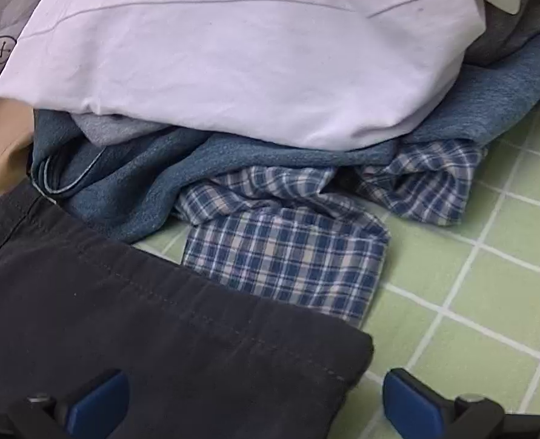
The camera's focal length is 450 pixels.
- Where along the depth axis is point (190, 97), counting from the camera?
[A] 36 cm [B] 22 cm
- B
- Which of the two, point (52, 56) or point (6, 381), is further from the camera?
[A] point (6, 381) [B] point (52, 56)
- B
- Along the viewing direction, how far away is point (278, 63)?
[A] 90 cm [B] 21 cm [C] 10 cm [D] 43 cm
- B
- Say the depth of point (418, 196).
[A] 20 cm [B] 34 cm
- A
